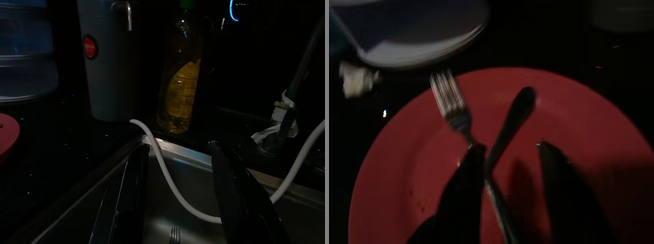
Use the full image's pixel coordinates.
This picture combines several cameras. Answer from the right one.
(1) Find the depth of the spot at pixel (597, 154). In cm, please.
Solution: I'd say 16 centimeters.
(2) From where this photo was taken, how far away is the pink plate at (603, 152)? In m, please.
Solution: I'd say 0.15 meters.
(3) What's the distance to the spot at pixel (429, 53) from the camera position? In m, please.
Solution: That's 0.29 meters.
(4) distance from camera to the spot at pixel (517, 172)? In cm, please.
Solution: Somewhere near 16 centimeters.
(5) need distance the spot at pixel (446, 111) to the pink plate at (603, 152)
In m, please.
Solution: Just about 0.14 meters.
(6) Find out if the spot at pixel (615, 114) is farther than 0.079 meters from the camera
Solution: Yes.
